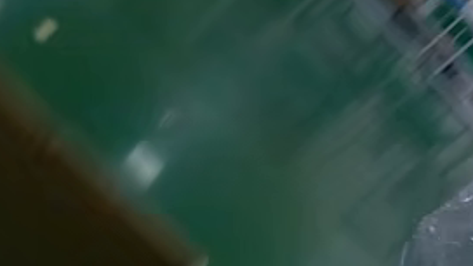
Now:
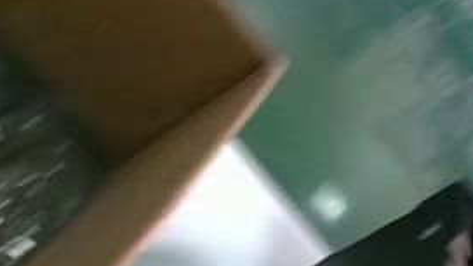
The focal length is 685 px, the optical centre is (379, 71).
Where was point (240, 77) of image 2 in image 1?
out of view
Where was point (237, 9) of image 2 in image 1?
[150, 220]
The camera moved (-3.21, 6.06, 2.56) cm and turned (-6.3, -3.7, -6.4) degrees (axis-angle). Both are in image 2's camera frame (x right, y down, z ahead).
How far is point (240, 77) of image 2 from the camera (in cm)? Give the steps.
Same point in image 1: out of view, so can't triangulate
Depth by eye ≈ 37.7 cm
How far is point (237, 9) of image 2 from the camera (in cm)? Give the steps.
Same point in image 1: (150, 220)
Lens distortion: small
Corrected for the turn = (150, 220) rotated by (6.3, 3.7, 6.4) degrees = (191, 118)
Shift in y = 118 - 9 = 109 px
Pixels from centre = 118 - 71 = 47 px
Depth = (focal length · move down - pixels from centre · move ahead) / shift = (685 · 6.06 - 47 · 2.56) / 109 = (4151.1 - 120.32) / 109 = 4030.78 / 109 = 37.0 cm
